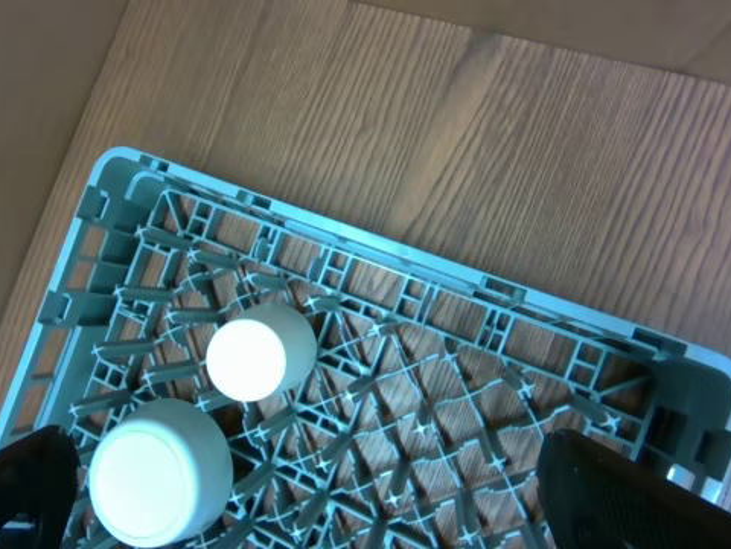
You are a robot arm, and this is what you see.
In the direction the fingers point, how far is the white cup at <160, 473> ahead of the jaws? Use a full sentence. Ignoring sideways offset, the white cup at <160, 473> is ahead of the fingertips along the approach axis by 0.208 metres.
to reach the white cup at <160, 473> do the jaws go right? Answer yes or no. No
